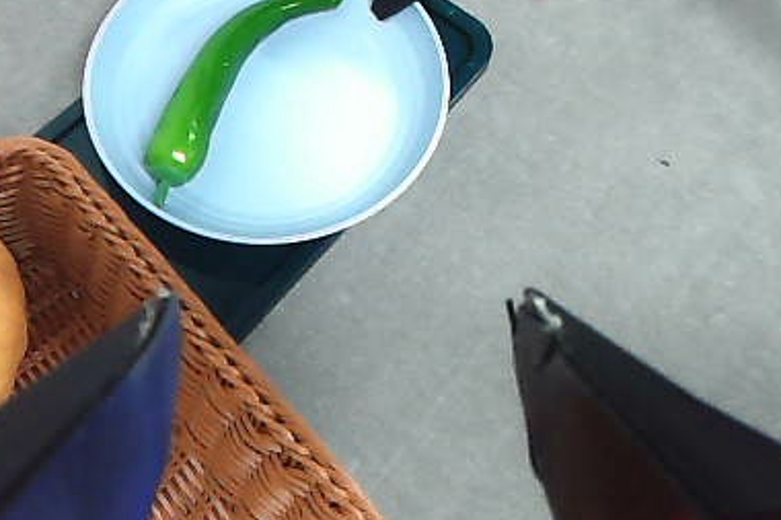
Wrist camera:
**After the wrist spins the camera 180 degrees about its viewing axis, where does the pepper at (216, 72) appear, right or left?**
Right

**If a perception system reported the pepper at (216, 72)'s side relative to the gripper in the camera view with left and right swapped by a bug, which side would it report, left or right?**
Right

